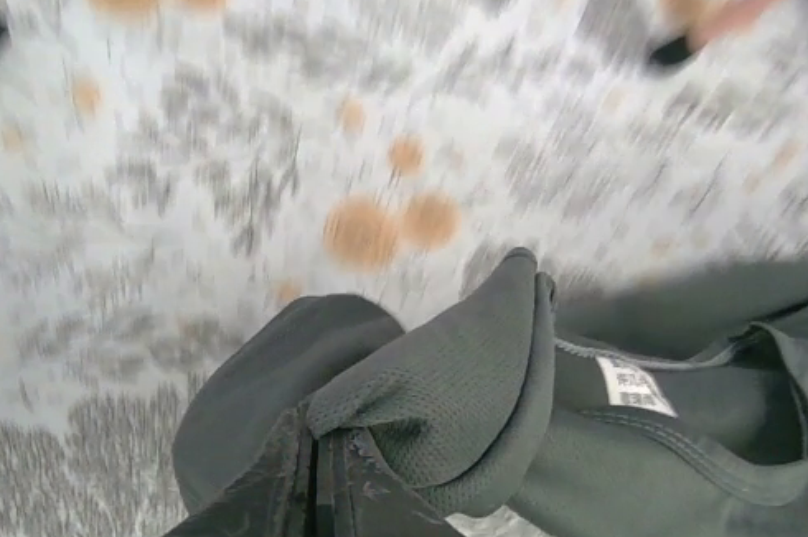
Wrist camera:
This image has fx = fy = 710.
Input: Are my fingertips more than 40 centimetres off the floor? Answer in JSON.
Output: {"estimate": false}
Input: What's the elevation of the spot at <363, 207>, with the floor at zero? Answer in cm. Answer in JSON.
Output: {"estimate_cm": 0.0}
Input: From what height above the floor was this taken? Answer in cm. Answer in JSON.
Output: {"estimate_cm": 34.6}
